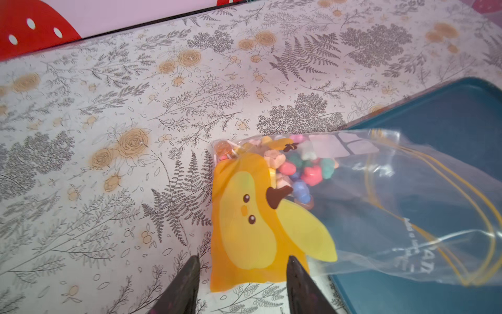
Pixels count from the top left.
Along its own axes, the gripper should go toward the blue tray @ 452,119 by 29.5 cm right and 2.7 cm up.
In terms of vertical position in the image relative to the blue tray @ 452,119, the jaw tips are further down.
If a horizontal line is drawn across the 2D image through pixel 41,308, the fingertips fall above it.
